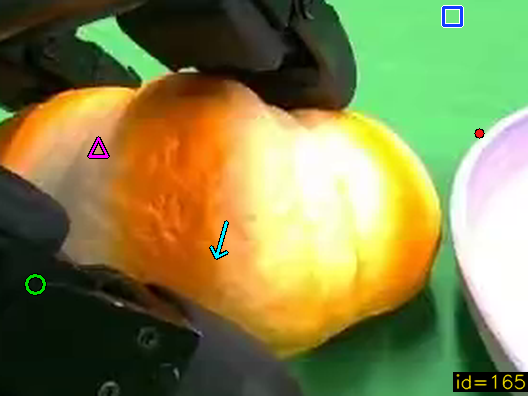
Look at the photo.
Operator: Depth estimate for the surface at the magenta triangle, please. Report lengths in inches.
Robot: approx. 5.3 in
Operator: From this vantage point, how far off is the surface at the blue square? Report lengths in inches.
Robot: approx. 14.3 in
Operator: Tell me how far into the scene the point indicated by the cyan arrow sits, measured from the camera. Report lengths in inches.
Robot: approx. 5.0 in
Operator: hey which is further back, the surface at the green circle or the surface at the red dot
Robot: the surface at the red dot
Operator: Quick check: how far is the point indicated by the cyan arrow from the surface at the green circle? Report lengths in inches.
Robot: approx. 1.7 in
